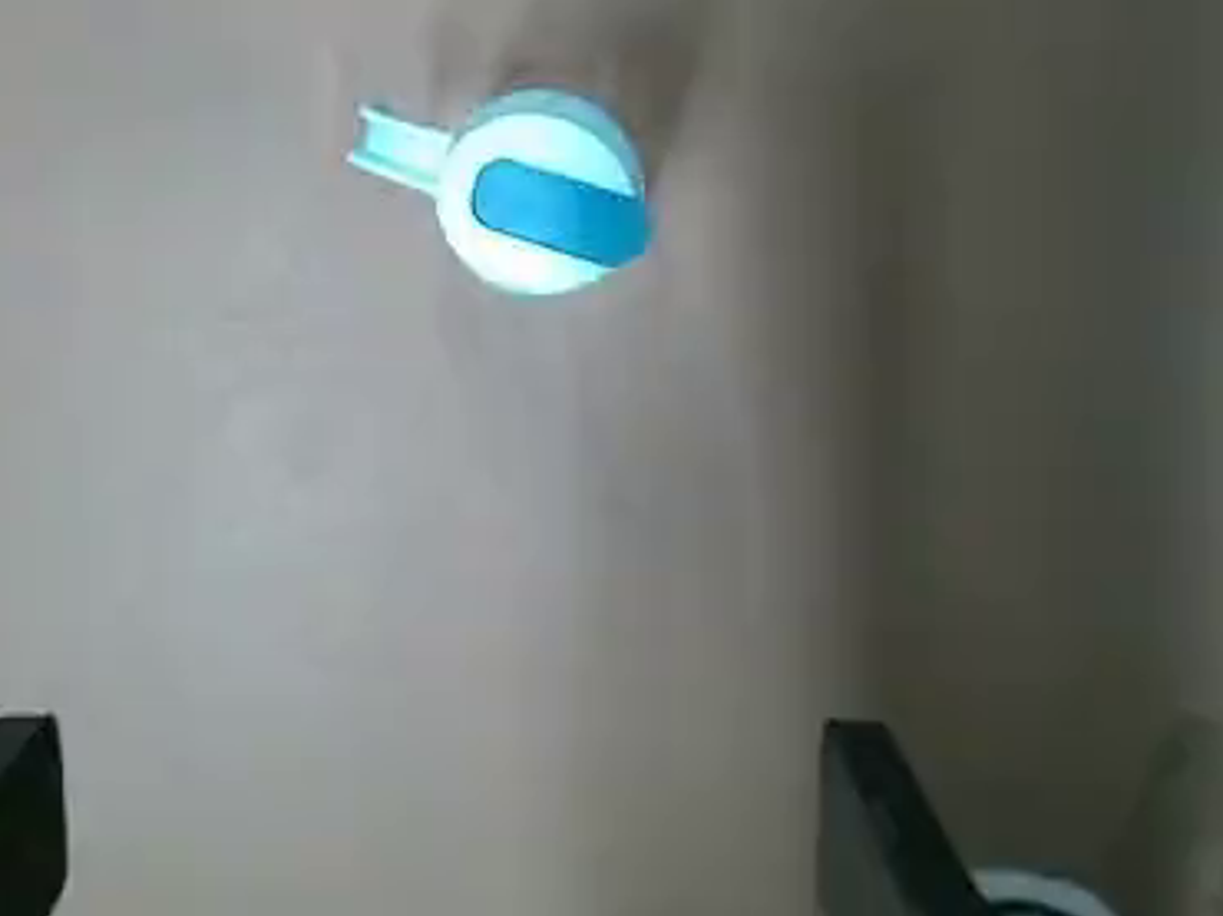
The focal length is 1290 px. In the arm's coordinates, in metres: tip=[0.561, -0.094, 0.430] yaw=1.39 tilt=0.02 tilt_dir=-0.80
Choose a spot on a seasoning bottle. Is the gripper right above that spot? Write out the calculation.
Seasoning bottle: at (533, 196)
Spot straight below the gripper: (529, 298)
Error right in the image ~ 0.006 m
Error up in the image ~ 0.055 m
Image right, in the arm's axes = (cos(yaw), sin(yaw)) = (cos(1.39), sin(1.39)) = (0.180, 0.984)
Image up, in the arm's axes = (-sin(yaw), cos(yaw)) = (-0.984, 0.180)
Move = error right * image right + error up * image up = 0.006 * (0.180, 0.984) + 0.055 * (-0.984, 0.180) = (-0.053, 0.016) m
Target = tip + move = (0.561, -0.094) + (-0.053, 0.016) = (0.508, -0.078) m
Length of the move = sqrt((-0.053)**2 + 0.016**2) = 0.055 m
Lined up (within 0.02 m)? 0.055 >= 0.02, so no
